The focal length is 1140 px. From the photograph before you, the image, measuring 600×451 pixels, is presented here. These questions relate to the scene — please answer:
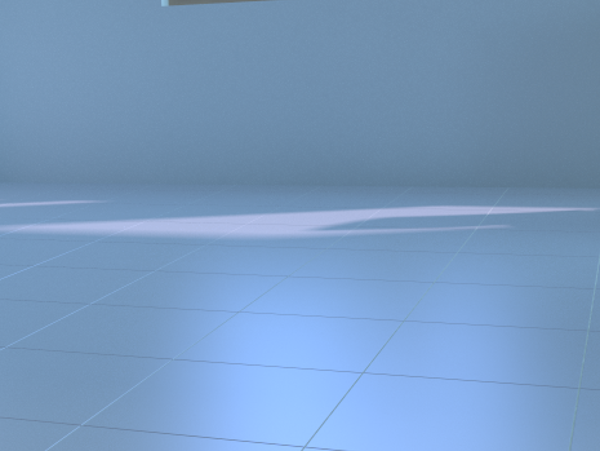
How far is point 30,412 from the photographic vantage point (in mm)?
1779

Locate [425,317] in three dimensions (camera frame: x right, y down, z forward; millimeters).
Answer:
(255, 190, 2397)

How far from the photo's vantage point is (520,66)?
4323 millimetres

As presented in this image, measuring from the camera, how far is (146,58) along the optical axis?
15.4 ft

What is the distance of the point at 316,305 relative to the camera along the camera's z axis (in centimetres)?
251

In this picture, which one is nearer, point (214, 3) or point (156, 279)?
point (156, 279)

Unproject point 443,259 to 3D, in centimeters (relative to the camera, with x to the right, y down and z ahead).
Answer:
(37, 9, 302)

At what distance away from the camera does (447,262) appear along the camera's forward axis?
2.97m

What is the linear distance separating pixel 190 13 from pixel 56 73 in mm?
648

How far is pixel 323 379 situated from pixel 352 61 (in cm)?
267

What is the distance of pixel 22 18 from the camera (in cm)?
481

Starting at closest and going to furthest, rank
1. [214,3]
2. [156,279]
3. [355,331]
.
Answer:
[355,331], [156,279], [214,3]

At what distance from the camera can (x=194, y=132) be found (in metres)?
4.68

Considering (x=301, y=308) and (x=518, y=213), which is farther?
(x=518, y=213)

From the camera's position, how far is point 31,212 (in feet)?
13.2

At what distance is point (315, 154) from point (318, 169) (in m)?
0.06

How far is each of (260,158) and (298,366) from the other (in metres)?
2.65

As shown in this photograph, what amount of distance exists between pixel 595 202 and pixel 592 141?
0.40m

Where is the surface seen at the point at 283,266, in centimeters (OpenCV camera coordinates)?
(-4, 11, 295)

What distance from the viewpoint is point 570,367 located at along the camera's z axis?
79.7 inches

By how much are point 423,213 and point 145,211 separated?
95 cm

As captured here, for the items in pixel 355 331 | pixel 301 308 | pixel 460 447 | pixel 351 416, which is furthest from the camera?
pixel 301 308
